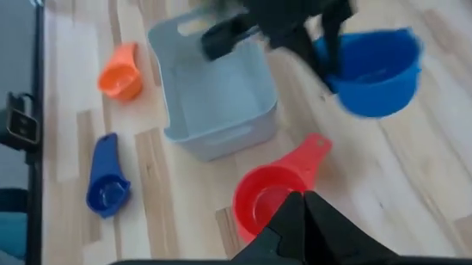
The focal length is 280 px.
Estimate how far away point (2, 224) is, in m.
0.639
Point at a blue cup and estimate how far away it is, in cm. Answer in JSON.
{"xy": [375, 85], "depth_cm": 22.5}
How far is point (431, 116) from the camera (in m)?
0.377
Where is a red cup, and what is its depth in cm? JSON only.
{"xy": [285, 176], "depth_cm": 32.7}
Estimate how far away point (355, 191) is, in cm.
34.9
